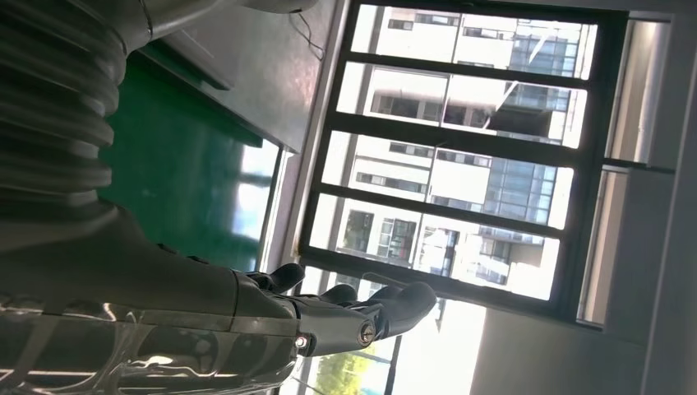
Input: Say the depth of pixel column 300, row 255. I need it in m. Just the number.
Output: 2.27
Input: Say the depth of pixel column 433, row 321. I need it in m. Just the number.
Output: 2.10
